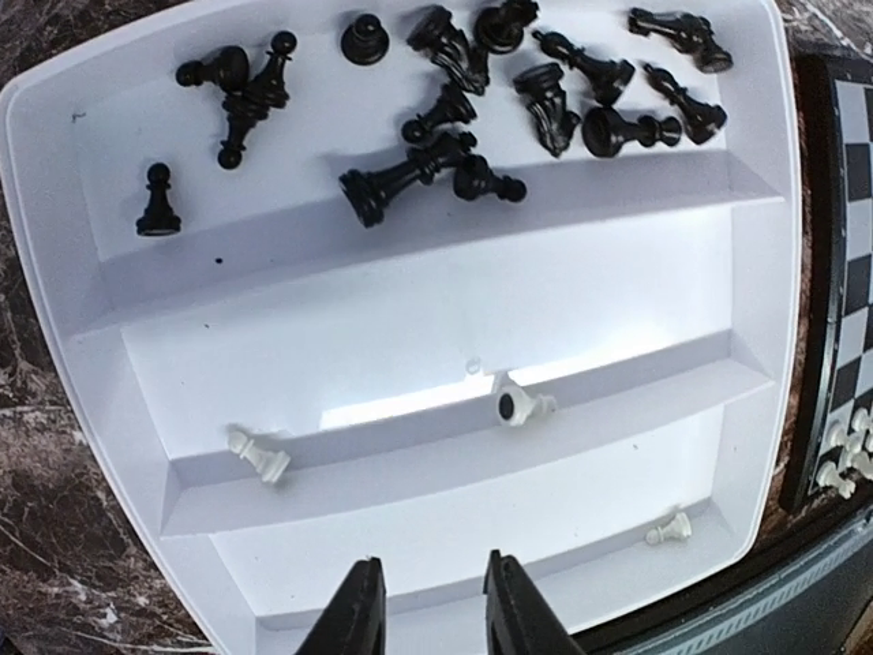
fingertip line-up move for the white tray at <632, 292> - right by 8.0cm, up by 2.9cm
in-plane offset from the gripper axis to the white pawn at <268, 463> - left by 6.2cm, down by 2.7cm
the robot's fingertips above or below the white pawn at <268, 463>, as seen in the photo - below
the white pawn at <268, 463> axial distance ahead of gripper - 6.8cm
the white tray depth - 17.5cm
